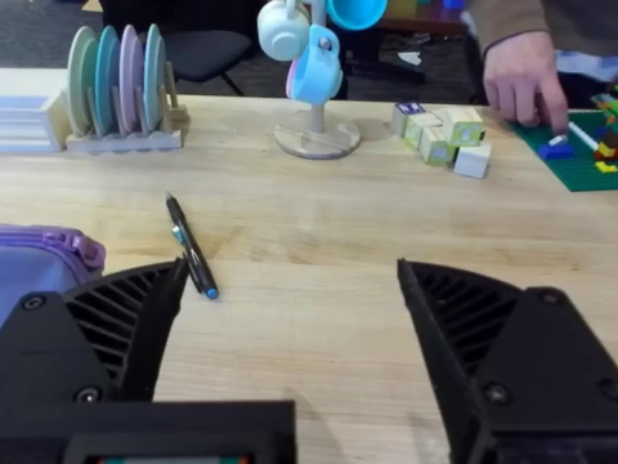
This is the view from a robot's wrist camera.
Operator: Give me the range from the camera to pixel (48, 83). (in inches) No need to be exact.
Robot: It's 21 inches away.
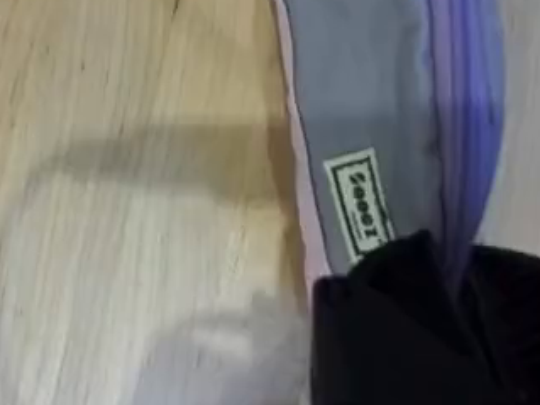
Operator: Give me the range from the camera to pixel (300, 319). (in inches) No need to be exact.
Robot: It's 11 inches away.
